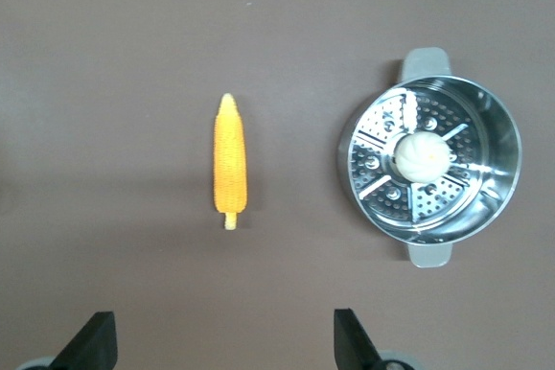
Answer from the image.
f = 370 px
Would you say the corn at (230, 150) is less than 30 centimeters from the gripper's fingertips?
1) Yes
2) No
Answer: 2
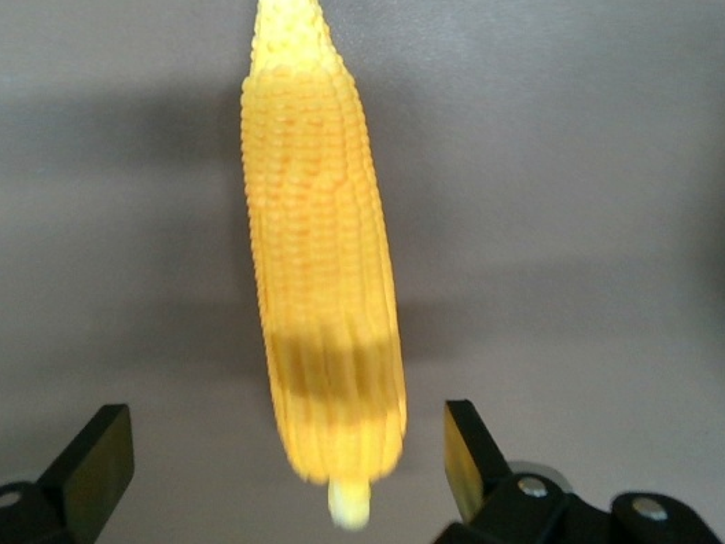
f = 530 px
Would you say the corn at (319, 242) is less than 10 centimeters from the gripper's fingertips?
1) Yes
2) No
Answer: 1
